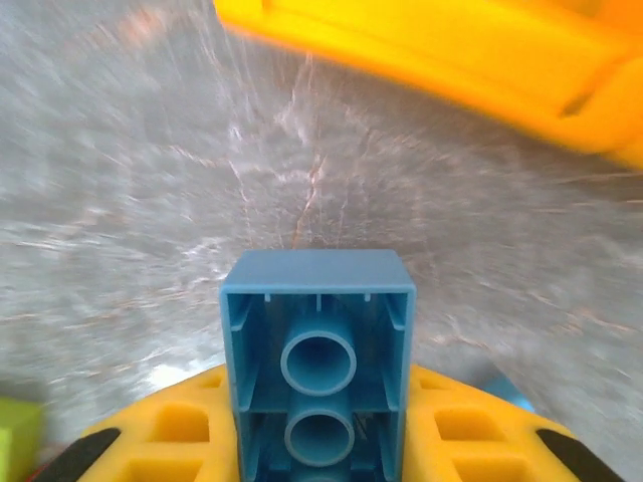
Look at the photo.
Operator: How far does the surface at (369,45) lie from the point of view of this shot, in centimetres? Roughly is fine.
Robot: 11 cm.
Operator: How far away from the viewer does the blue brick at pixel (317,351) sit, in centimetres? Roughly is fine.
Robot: 8 cm.
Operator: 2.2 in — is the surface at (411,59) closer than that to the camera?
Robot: No.
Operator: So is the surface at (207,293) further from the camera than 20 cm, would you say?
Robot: No.
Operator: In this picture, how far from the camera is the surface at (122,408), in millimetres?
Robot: 156 mm.
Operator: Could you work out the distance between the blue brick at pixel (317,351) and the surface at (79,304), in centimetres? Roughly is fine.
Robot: 12 cm.
